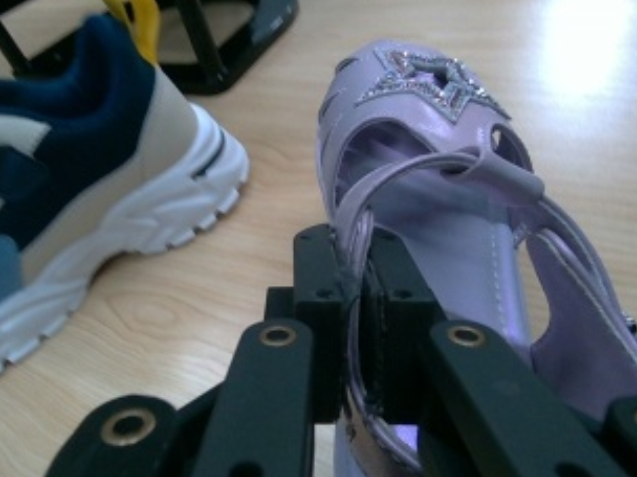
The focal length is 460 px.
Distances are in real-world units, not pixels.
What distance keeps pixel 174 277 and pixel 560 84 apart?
251 millimetres

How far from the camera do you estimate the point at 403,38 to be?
1.165 ft

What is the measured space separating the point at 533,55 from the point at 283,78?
0.175 m

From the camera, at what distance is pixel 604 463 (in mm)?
48

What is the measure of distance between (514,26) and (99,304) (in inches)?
13.24

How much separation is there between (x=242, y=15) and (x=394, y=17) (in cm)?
16.1

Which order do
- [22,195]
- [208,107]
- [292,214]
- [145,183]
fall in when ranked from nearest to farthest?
[22,195] < [145,183] < [292,214] < [208,107]

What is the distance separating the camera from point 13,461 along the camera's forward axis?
6.99 inches

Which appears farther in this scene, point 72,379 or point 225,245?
point 225,245

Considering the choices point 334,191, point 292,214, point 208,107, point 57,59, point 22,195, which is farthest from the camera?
point 57,59

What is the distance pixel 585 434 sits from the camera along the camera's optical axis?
0.052 meters

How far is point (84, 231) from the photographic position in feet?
0.696

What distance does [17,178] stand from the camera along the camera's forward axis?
0.181 m

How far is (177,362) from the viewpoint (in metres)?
0.195

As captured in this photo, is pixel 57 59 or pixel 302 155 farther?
pixel 57 59

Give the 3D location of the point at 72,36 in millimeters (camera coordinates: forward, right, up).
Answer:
(485, -269, 221)

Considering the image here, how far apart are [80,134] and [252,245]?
0.307ft

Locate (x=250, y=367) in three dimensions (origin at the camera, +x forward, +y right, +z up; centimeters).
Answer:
(6.4, -1.0, -1.8)

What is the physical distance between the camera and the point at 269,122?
31.1cm

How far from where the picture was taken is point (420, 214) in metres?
0.133

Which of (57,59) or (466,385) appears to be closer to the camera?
(466,385)

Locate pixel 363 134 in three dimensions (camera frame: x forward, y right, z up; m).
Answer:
(0.138, 0.013, 0.031)

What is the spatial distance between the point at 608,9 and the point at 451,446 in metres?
0.374
